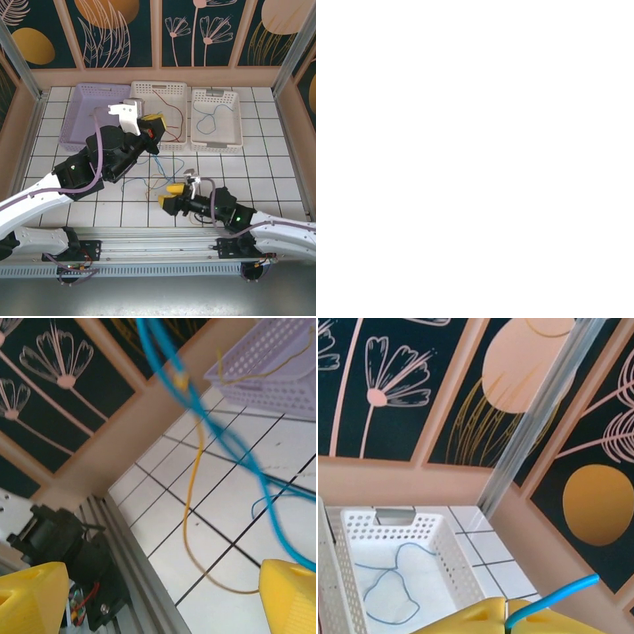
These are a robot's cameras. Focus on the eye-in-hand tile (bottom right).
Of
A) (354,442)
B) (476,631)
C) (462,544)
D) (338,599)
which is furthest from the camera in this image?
(462,544)

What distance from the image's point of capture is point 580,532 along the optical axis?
30.66 inches

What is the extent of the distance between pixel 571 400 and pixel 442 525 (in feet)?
1.344

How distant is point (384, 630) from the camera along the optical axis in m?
0.552

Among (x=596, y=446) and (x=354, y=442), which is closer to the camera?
(x=354, y=442)

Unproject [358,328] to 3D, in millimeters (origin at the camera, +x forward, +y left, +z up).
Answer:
(563, 181, 228)

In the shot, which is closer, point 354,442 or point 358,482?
point 354,442

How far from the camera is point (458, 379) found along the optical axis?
712 mm

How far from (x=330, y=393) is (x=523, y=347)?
0.389 metres

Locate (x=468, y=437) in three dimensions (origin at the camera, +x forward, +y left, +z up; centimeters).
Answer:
(82.6, 1.5, 8.8)

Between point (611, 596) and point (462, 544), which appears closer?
point (611, 596)

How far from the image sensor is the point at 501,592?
0.732 meters

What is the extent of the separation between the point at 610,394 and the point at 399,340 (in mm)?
434

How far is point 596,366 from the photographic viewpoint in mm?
758

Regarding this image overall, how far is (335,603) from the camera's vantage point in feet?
1.642

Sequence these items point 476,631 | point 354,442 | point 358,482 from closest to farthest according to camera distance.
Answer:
point 476,631, point 354,442, point 358,482

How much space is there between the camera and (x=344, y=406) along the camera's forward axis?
631 millimetres

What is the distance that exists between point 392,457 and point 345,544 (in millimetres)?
226

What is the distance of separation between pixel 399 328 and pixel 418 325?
0.032 metres

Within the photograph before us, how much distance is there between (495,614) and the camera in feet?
0.261

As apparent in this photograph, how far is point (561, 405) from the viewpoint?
831 millimetres

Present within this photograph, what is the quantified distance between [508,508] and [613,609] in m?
0.371

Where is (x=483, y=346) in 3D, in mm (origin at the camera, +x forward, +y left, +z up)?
(689, -15, 249)
